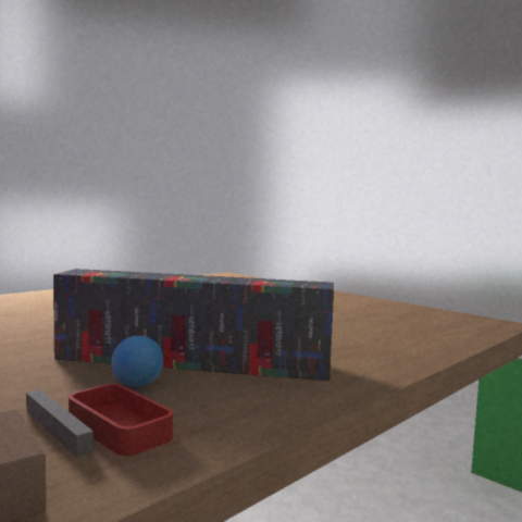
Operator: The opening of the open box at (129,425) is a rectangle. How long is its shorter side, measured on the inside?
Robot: About 3 centimeters.
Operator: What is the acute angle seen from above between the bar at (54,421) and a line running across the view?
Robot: About 47°.
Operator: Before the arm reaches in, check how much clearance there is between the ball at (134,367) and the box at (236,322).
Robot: About 3 centimeters.
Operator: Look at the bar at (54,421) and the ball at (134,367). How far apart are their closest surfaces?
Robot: About 5 centimeters.
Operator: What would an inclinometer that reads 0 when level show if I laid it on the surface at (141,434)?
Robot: About 90°.
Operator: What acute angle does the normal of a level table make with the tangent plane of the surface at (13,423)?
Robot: About 90°.
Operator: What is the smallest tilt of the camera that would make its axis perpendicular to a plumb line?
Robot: About 6°.
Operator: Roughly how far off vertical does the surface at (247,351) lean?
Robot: About 0°.
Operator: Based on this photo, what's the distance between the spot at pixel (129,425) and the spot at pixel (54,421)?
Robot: About 5 centimeters.
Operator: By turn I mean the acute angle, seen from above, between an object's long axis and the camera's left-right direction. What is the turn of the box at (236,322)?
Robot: About 8°.
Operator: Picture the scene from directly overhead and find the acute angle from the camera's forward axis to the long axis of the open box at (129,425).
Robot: About 47°.
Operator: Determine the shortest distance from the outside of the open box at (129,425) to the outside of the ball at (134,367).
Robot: About 2 centimeters.
